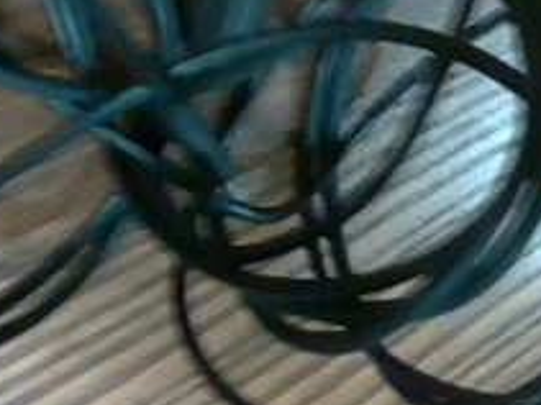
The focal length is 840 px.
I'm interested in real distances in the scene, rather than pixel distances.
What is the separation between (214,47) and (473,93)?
7.1cm

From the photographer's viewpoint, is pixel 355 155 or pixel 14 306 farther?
pixel 355 155

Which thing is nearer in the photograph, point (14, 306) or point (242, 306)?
point (14, 306)

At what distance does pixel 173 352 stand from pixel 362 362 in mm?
51

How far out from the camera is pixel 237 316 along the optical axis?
0.648ft

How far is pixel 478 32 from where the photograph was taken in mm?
202

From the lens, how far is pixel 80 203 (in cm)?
17.6

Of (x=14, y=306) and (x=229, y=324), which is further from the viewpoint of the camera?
(x=229, y=324)

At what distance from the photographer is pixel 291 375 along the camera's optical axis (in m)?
0.208

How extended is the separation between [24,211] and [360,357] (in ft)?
0.295

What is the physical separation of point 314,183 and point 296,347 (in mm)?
40

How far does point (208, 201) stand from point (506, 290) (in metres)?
0.095

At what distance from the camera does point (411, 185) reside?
208mm

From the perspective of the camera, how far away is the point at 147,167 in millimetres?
177

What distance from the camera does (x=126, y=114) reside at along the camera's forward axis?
6.77 inches

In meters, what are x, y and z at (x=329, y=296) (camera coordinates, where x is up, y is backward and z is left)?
(-0.022, -0.194, -0.014)

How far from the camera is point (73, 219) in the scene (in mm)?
176

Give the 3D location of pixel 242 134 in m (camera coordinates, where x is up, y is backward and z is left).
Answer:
(0.015, -0.186, 0.005)

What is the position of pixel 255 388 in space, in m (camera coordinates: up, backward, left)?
(-0.044, -0.205, 0.003)

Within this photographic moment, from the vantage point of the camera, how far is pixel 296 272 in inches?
7.87

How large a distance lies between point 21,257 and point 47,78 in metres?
0.035
